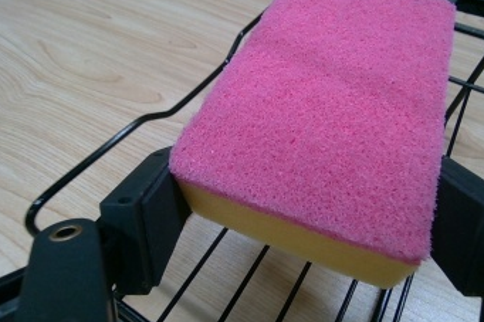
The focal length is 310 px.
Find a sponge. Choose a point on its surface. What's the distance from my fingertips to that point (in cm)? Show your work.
Where the fingertips would meet: pixel (293, 172), depth ≈ 11.2 cm
Sponge: pixel (305, 156), depth ≈ 7.7 cm
Ahead = object depth − fingertip depth = 7.7 − 11.2 = -3.5 cm
Right of the fingertips ≈ 0.0 cm
Down from the fingertips ≈ -0.6 cm
Straight-line distance = √(ahead² + right² + down²) = √((-3.5)² + 0.0² + (-0.6)²) = 3.6 cm
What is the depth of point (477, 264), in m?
0.07
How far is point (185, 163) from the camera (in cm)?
7.9
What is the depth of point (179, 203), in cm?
8.6
